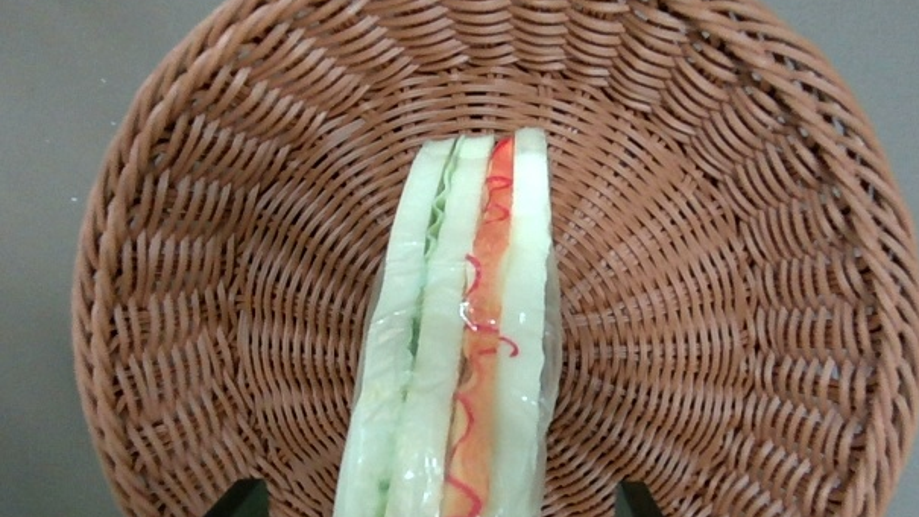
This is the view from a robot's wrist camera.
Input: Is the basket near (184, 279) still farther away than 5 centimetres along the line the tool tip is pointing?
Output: yes
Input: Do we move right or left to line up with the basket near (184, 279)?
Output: left
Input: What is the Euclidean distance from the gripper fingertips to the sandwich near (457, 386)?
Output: about 3.3 centimetres
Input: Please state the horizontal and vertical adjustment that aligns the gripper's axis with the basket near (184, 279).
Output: 10.8 centimetres to the left; 4.9 centimetres up
